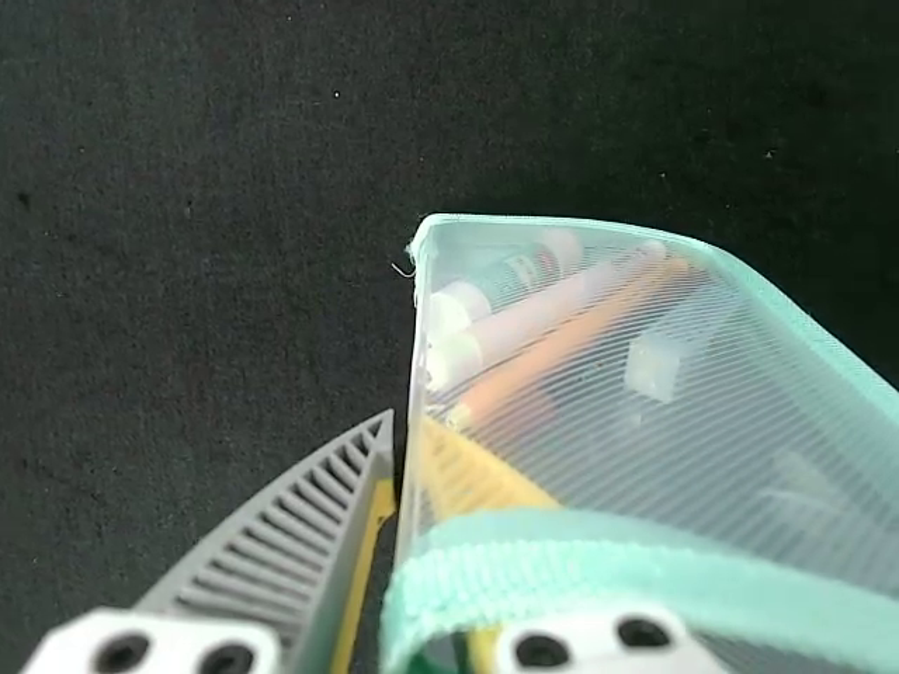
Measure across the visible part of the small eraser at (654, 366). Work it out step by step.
Physical size ≈ 1.6 cm
Edge pixels: (627, 359), (677, 372)
Apparent size = √((677 - 627)² + (372 - 359)²) = 52 px
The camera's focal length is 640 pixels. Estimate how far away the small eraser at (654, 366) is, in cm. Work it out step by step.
Distance = focal length · physical size / apparent size = 640 · 1.6 / 52 = 19.7 cm
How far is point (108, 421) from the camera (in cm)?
26.0
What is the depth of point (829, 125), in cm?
22.8
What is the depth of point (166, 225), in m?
0.241
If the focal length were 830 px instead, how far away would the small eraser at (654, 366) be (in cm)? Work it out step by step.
Distance = focal length · physical size / apparent size = 830 · 1.6 / 52 = 25.5 cm
